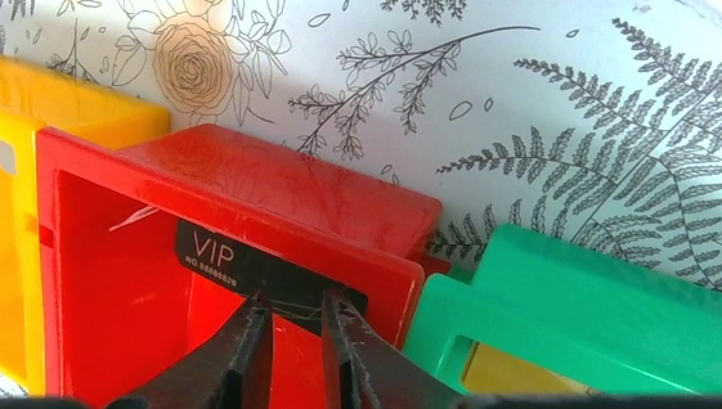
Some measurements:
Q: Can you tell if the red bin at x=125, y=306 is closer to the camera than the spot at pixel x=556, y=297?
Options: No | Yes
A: No
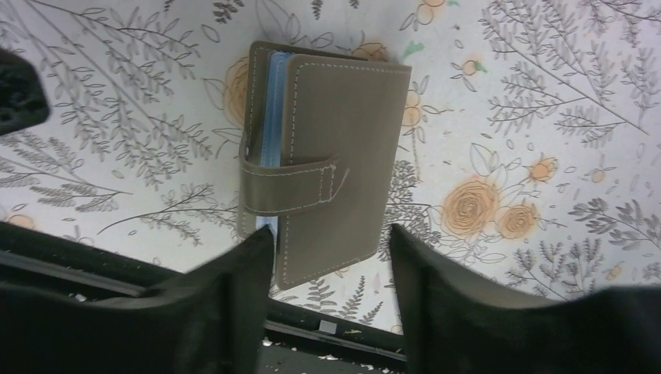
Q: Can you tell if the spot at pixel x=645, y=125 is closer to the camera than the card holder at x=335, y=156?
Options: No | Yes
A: No
